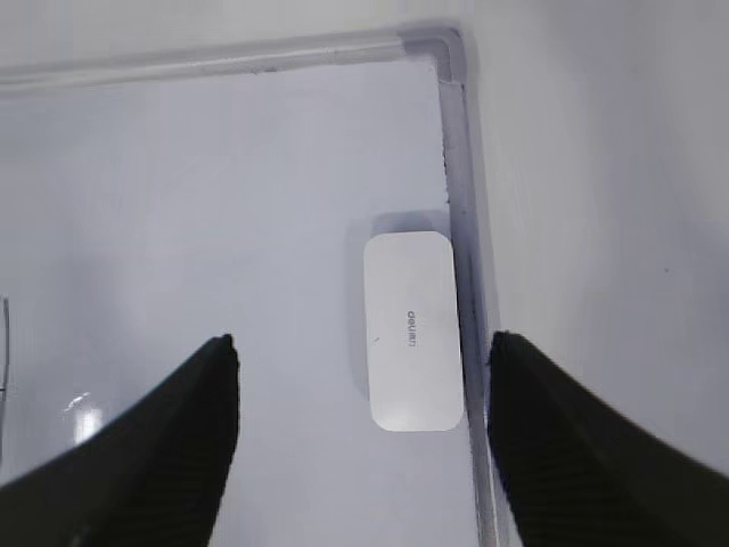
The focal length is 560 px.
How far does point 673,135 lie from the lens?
40.3 centimetres

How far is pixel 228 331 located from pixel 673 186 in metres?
0.335

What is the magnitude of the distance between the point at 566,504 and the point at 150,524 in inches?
2.28

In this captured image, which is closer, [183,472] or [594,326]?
[183,472]

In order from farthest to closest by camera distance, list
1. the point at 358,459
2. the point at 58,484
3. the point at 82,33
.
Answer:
the point at 82,33
the point at 358,459
the point at 58,484

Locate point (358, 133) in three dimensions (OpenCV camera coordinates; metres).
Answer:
(-0.007, -0.089, 0.421)

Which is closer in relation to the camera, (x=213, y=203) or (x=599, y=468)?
(x=599, y=468)

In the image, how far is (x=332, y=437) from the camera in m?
0.394

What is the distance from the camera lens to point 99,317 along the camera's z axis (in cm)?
42.0

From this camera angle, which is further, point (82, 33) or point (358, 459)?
point (82, 33)

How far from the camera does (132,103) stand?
439 millimetres

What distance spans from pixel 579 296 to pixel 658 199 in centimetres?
8.9

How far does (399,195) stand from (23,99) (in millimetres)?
309

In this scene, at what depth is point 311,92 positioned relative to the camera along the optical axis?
16.83 inches

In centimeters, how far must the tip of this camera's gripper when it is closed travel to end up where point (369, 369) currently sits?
25.2

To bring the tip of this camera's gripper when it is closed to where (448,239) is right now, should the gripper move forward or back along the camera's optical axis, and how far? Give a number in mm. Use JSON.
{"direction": "forward", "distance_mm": 259}

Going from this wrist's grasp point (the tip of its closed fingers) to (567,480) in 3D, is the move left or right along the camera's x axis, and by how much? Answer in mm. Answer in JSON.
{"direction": "right", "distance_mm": 30}

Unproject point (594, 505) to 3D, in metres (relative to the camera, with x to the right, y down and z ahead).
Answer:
(0.029, 0.033, 0.073)

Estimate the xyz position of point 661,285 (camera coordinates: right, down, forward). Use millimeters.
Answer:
(204, 23, 392)

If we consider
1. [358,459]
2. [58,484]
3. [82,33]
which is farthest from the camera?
[82,33]

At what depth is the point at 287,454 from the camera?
39.6 cm

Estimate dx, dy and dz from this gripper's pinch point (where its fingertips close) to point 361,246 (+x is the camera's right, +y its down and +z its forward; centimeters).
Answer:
(-0.3, -3.0, 28.9)

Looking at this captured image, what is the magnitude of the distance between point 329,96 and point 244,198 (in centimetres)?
10.1

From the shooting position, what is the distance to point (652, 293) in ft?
1.285

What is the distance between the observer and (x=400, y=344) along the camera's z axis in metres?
0.367

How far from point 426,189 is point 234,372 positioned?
0.312 m

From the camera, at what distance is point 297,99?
1.404 ft
